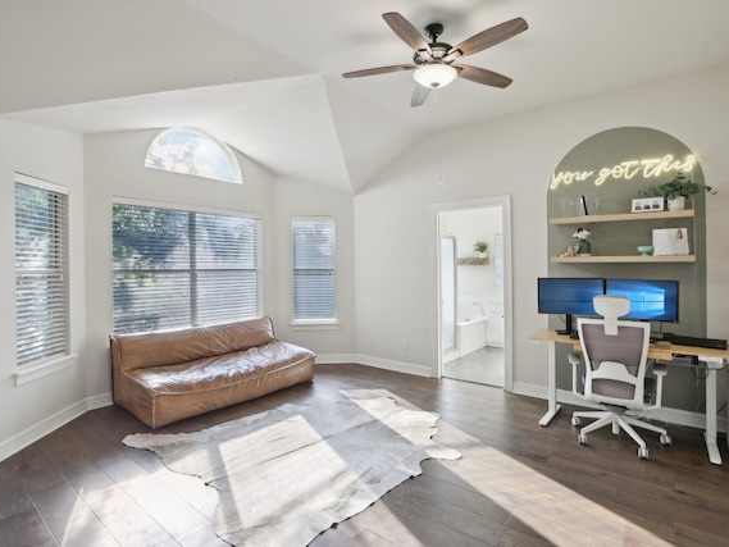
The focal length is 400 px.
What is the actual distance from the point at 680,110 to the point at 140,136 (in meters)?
5.24

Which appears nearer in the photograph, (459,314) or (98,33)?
(98,33)

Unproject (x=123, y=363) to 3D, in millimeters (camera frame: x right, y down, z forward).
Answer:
(-2353, 877, 3942)

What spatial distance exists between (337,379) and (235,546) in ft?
9.56

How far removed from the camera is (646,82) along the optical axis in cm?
356

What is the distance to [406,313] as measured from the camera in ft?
17.1

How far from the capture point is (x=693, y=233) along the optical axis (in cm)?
335

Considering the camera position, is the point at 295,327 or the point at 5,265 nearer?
the point at 5,265

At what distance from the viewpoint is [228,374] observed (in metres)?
3.97

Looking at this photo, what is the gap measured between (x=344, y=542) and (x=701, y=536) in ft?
6.02

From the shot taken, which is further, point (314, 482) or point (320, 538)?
point (314, 482)

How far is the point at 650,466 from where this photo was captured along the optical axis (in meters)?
2.73

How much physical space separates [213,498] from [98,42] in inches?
116

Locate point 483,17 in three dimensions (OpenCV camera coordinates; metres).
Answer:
(0.80, -1.71, 2.65)

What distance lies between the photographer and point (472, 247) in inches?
280

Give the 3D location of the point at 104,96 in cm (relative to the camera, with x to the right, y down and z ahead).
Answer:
(-193, -131, 300)

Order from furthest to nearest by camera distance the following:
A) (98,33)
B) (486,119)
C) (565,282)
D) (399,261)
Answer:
(399,261), (486,119), (565,282), (98,33)

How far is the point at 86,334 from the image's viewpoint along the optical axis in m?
3.99

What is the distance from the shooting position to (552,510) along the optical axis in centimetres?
225

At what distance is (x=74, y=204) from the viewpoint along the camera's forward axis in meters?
3.85

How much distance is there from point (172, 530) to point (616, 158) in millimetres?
4466

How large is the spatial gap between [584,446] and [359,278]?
11.1ft

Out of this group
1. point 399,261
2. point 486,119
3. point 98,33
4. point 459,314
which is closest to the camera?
point 98,33
